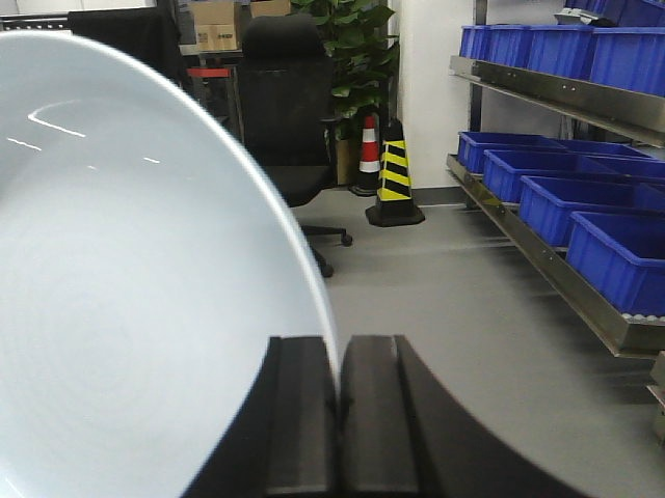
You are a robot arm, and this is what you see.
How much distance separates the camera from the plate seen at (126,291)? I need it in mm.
169 millimeters
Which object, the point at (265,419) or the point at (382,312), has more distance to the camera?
the point at (382,312)
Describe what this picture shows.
A gripper holds a smooth, rounded white object close to the camera, with an office chair, a plant, safety cones and metal shelves of blue bins in the room behind.
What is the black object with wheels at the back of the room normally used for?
Sitting on
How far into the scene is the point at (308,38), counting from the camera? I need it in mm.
2440 millimeters
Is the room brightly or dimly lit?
Brightly lit
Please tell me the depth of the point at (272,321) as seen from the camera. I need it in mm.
150 millimeters
